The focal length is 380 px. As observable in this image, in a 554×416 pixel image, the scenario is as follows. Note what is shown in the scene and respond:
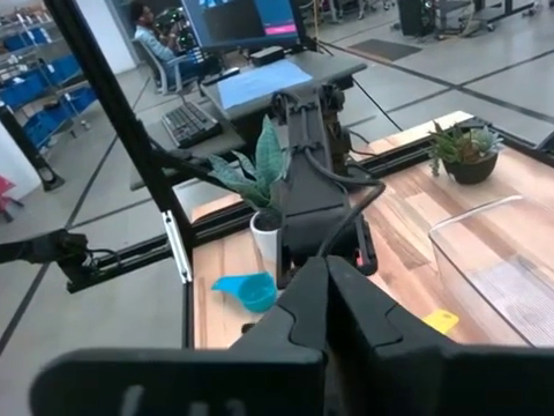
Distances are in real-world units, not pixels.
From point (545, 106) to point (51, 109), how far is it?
227.99 inches

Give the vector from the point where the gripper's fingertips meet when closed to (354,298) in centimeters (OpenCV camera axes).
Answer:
(0.3, 0.0, -3.2)

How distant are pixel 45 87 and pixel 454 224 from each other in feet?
19.053

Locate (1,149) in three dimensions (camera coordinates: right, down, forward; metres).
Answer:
(-3.060, -0.648, 4.194)

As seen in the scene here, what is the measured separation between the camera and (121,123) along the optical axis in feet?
2.249

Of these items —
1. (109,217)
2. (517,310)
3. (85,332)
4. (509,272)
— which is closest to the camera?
(517,310)

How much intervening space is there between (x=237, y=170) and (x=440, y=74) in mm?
3748

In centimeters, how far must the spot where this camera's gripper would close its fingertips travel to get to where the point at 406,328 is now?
4.6

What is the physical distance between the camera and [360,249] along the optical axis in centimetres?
31.5

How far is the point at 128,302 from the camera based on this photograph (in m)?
2.203

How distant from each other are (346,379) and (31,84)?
600.9 centimetres

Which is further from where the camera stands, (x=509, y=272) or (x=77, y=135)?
(x=77, y=135)

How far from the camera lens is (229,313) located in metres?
0.648

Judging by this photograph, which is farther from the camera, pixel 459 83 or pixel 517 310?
pixel 459 83

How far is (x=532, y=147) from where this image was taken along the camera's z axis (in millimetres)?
742

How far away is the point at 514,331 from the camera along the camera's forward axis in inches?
18.12

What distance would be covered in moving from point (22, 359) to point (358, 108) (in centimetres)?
325.5

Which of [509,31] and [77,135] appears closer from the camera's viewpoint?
[509,31]

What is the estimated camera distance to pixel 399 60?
4.553 metres

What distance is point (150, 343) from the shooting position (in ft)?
6.135

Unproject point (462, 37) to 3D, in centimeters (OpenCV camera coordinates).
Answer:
(232.0, -213.0, 459.4)

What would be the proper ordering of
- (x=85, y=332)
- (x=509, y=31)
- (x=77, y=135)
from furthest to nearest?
(x=77, y=135) > (x=509, y=31) > (x=85, y=332)

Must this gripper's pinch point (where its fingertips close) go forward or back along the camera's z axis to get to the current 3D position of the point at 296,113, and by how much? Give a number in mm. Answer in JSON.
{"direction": "forward", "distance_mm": 327}

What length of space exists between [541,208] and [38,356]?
2.391m

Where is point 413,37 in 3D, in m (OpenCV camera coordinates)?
(1.873, -2.328, 5.049)

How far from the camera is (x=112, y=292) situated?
2330 mm

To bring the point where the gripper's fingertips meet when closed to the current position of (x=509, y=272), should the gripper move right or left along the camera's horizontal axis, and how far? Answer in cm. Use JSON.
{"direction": "right", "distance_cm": 32.7}
